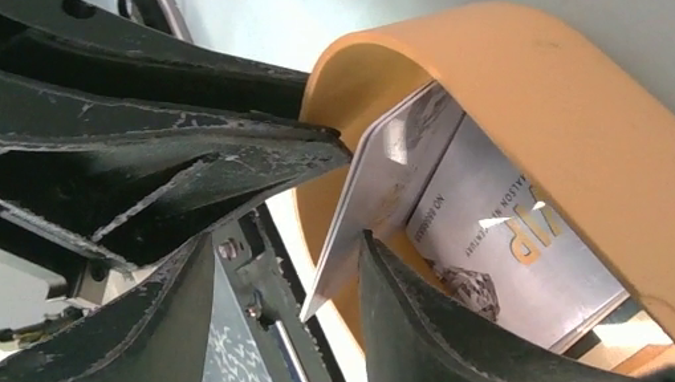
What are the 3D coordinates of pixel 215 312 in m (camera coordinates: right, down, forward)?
(-0.116, 0.115, 0.537)

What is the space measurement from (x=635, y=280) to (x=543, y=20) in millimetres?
62

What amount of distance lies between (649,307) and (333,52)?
0.271ft

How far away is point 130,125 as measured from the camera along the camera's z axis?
5.51 inches

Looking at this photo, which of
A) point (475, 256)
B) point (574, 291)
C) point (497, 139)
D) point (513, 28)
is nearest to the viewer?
point (497, 139)

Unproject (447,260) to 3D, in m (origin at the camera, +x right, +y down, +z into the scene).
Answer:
(0.032, 0.020, 0.171)

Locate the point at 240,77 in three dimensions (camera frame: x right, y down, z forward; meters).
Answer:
(-0.028, -0.032, 0.159)

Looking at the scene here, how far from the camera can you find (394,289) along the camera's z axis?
0.106 m

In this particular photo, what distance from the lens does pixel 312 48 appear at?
0.224 metres

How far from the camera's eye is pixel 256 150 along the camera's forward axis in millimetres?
152

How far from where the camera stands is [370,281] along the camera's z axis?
5.16 inches

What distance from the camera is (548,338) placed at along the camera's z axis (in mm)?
151

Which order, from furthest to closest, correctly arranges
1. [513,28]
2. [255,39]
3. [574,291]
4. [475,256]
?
1. [255,39]
2. [475,256]
3. [574,291]
4. [513,28]

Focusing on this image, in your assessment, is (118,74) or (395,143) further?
(118,74)

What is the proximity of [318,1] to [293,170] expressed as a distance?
0.260 ft

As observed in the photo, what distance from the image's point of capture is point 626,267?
85 millimetres

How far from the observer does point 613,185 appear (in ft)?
0.309

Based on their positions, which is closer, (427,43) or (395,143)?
(427,43)

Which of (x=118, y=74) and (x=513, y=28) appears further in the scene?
(x=118, y=74)

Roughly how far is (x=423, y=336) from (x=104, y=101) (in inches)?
4.00

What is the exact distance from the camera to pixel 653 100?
4.45 inches

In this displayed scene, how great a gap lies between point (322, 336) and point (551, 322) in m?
0.194

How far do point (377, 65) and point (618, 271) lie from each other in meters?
0.080
